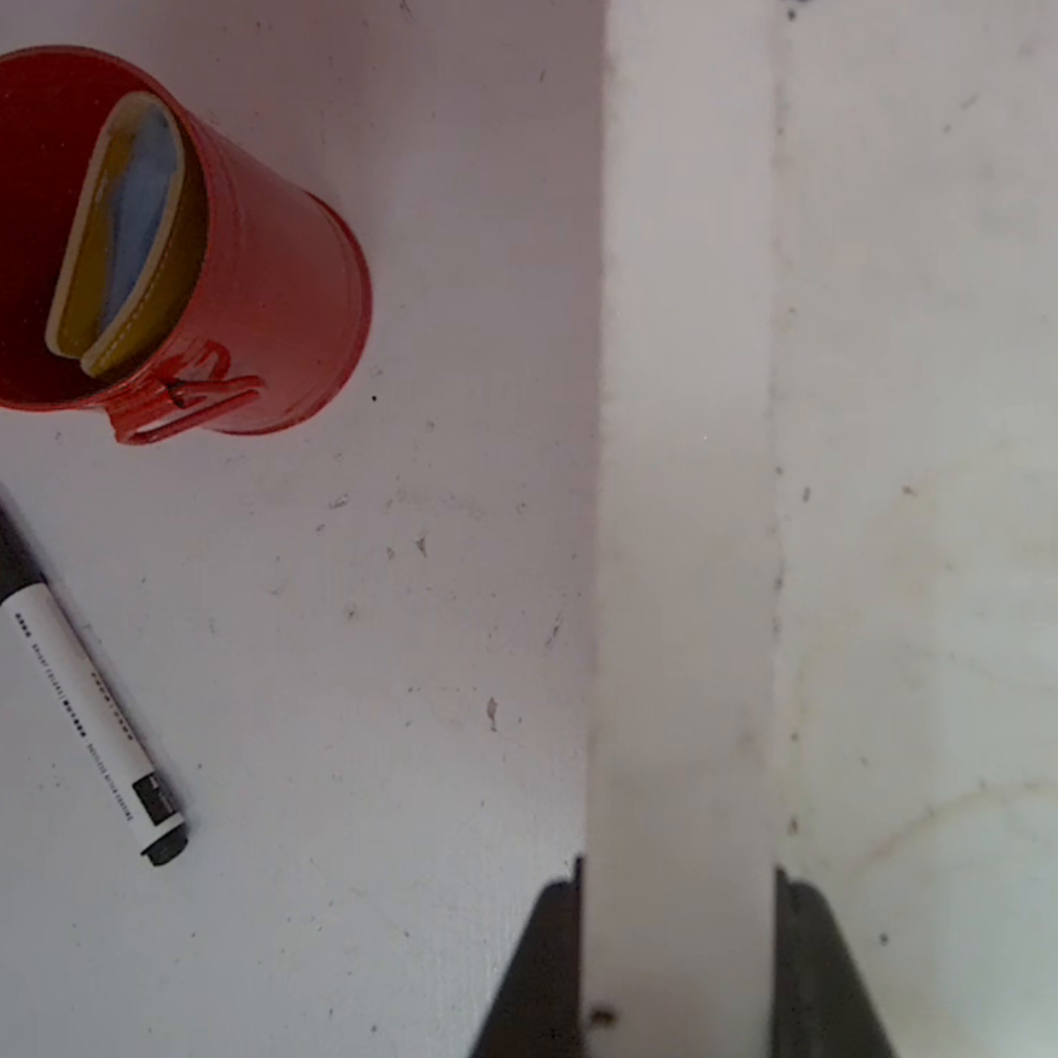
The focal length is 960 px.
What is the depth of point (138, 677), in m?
0.361
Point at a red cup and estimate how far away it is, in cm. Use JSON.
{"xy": [250, 363], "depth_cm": 29.5}
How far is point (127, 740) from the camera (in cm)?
35.3
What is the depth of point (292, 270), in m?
0.303
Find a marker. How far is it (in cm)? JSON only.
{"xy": [145, 801], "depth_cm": 34.8}
